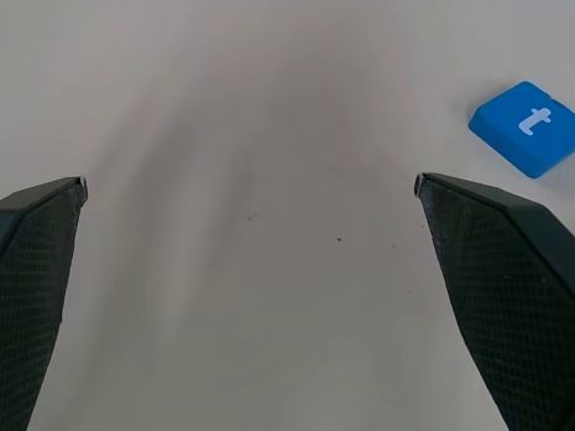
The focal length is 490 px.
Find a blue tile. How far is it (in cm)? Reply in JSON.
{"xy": [529, 128], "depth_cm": 17.6}
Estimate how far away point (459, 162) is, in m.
0.182
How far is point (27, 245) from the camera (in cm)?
7.2
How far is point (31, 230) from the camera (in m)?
0.074
